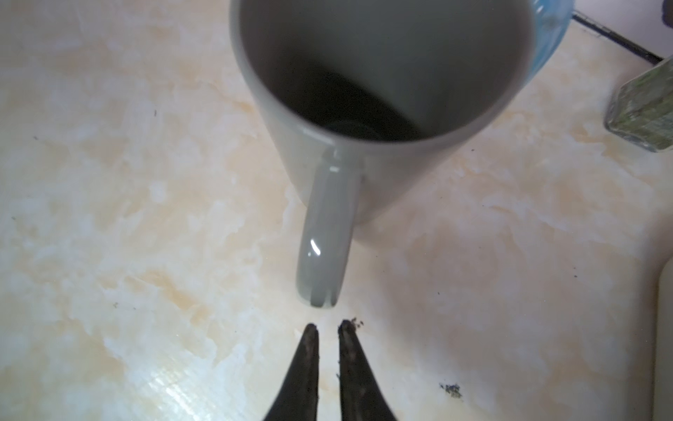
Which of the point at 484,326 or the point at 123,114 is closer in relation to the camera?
the point at 484,326

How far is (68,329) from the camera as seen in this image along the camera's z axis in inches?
5.83

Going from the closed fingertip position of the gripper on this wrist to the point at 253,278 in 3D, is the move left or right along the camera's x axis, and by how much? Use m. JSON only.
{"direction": "left", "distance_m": 0.047}

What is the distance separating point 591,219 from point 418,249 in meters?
0.12

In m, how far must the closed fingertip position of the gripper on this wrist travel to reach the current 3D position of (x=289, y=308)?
0.06

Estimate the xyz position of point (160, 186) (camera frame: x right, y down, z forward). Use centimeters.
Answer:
(-11.9, -0.9, 17.0)

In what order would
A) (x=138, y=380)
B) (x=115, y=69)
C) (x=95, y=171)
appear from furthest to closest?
(x=115, y=69)
(x=95, y=171)
(x=138, y=380)

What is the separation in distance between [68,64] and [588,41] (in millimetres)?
435

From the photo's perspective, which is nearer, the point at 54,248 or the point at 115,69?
the point at 54,248

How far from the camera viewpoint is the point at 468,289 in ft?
0.51

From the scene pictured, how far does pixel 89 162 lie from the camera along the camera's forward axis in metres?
0.17

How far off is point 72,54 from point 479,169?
0.34 meters

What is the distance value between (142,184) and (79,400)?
12.6 cm

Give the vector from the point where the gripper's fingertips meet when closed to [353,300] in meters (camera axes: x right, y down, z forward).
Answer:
(0.018, 0.010, 0.058)

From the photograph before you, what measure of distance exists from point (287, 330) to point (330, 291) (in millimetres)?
102

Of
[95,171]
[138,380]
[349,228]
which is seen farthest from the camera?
[95,171]

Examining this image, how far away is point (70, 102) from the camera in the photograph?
0.608 ft

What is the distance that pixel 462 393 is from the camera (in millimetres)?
140

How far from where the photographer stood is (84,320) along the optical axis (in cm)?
14.9

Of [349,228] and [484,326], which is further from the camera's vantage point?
[484,326]

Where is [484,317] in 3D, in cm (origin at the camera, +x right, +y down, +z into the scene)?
(10.0, 7.0, 15.0)

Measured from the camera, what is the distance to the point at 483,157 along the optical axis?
0.17 m

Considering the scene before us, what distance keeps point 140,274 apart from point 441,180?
0.21 m

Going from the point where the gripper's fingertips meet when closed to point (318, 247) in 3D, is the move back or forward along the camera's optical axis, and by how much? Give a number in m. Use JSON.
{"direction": "back", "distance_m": 0.031}

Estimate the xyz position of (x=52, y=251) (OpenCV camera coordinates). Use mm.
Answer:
(-185, 33, 159)

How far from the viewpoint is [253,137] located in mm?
179

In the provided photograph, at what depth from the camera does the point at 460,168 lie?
17.3 cm
